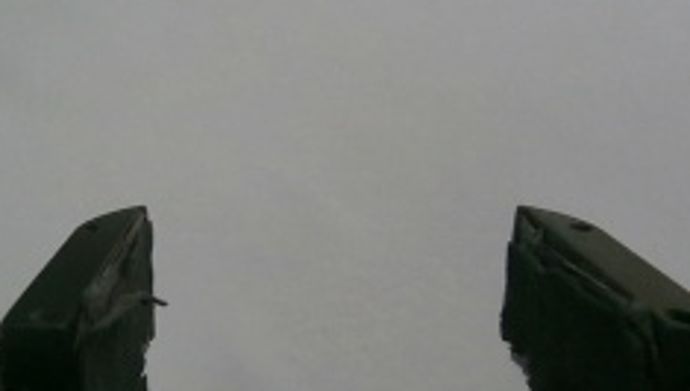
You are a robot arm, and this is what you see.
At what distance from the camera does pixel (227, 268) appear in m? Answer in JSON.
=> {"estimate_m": 0.219}
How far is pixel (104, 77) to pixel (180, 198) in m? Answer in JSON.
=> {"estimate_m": 0.072}
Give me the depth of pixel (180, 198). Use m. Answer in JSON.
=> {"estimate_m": 0.234}
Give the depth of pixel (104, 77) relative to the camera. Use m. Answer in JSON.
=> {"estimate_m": 0.263}
